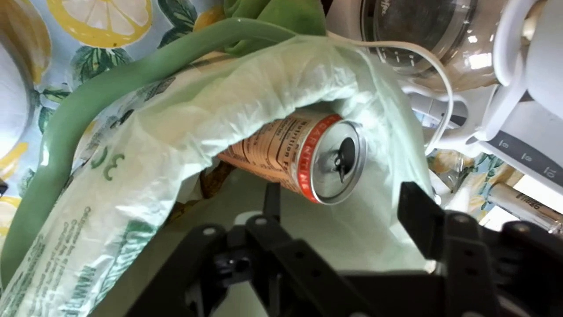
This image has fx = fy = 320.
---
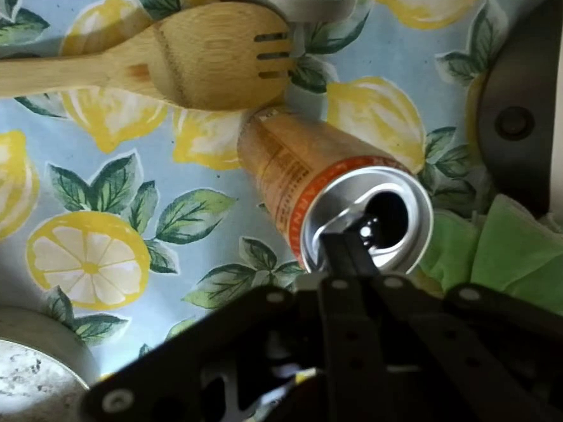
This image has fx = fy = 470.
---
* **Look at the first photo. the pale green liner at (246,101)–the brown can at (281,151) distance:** 1.9 inches
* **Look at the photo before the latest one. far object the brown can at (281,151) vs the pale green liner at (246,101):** The brown can
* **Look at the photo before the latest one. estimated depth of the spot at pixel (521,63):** 9.5 inches
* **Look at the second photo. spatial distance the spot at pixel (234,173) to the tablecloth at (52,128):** 4.6 inches
